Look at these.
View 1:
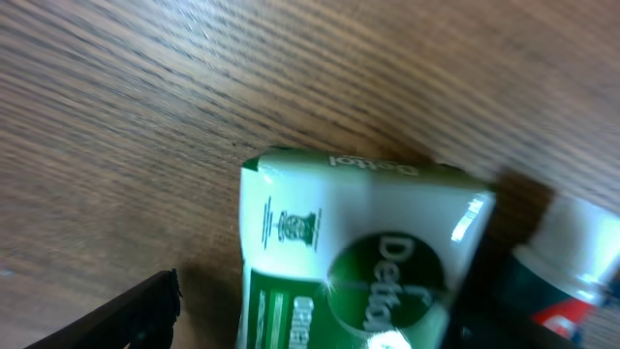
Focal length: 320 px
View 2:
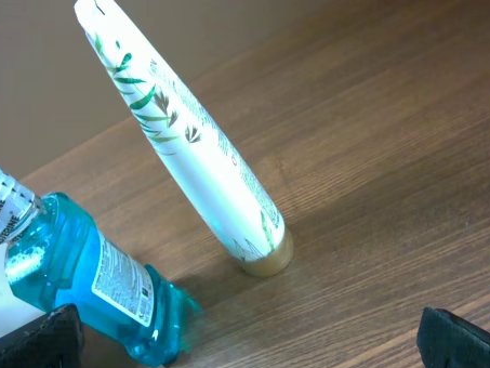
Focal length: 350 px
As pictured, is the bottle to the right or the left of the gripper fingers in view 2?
left
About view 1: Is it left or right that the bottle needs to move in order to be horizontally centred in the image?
left
